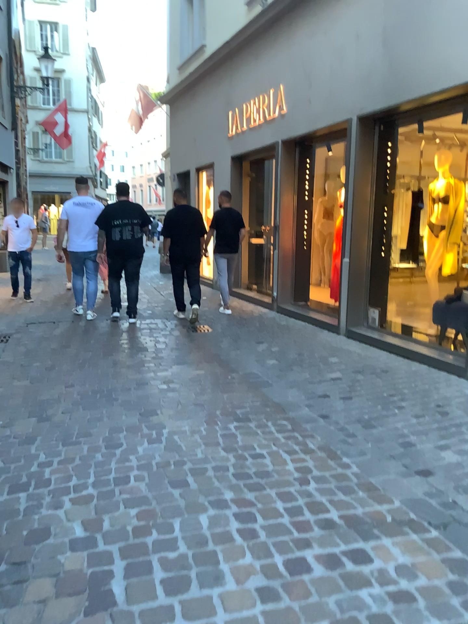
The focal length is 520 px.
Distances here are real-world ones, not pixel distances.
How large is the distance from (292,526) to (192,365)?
252 centimetres

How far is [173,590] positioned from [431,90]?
4.25 m

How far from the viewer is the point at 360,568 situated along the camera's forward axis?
193cm

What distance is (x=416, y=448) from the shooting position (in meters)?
2.99

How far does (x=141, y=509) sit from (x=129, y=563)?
0.37 metres

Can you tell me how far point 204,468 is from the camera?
270cm

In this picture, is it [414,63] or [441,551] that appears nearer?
[441,551]

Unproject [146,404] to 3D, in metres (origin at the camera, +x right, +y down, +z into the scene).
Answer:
(-0.61, 0.69, 3.62)

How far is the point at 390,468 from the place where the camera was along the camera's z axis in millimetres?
2773

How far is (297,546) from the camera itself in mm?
2047

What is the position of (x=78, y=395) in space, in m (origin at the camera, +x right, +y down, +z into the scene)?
(-1.14, 0.66, 3.81)

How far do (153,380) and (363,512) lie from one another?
2.23 meters

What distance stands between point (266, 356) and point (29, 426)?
2.31m

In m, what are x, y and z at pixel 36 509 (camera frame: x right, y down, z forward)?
(-0.86, 0.90, 2.28)

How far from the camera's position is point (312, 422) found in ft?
11.2

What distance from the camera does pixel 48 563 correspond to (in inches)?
75.1

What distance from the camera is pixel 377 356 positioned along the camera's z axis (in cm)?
466

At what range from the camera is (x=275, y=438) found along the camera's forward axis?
312 cm

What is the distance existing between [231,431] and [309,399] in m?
0.85
